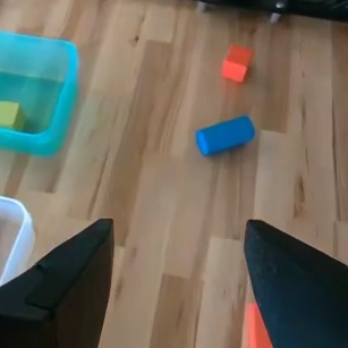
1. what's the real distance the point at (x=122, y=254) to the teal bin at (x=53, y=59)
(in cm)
distance from the point at (x=122, y=254) to the teal bin at (x=53, y=59) is roughly 24.7 centimeters
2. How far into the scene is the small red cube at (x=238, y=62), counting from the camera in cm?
From the viewpoint of this photo, the small red cube at (x=238, y=62) is 45.9 centimeters away.
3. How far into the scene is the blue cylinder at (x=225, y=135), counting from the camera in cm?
The estimated depth of the blue cylinder at (x=225, y=135) from the camera is 42.0 centimeters.
